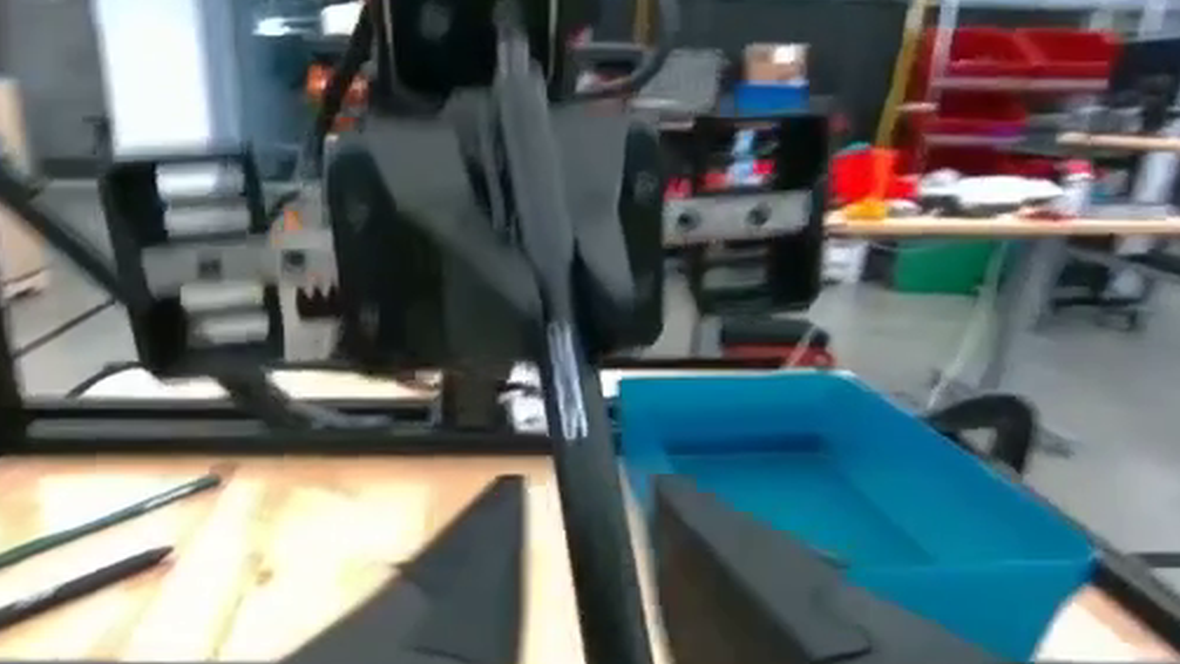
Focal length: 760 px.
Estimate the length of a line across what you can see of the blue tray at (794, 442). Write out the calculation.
Actual span ≈ 29.4 cm
Opposite edges: (620, 386), (1084, 583)
Apparent span = √((1084 - 620)² + (583 - 386)²) = 504 px
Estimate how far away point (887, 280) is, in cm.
418.0
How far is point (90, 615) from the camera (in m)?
0.396
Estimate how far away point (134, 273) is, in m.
0.179
